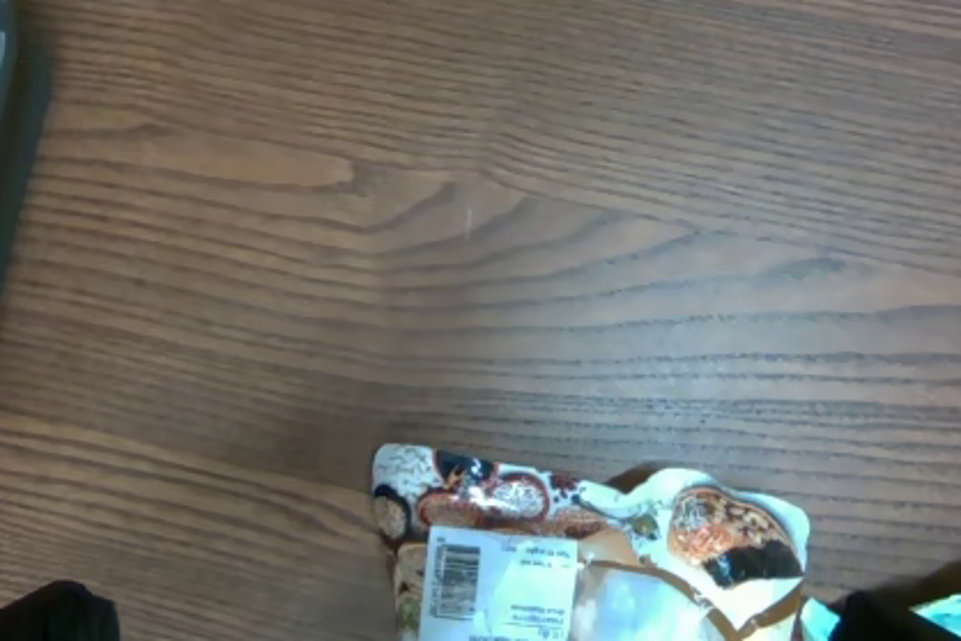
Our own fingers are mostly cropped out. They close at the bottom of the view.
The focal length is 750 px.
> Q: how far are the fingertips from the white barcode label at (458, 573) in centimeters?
The white barcode label at (458, 573) is 15.1 cm away.
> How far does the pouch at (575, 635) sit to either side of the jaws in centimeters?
Estimate: 3.8 cm to the right.
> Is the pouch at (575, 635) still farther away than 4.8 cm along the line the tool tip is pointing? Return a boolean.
true
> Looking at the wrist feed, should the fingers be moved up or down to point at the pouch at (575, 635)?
Move the hand down.
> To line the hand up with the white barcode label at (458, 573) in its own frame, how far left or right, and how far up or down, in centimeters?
The sideways and vertical offset from the gripper's axis to the white barcode label at (458, 573) is 0.1 cm to the left and 9.6 cm down.
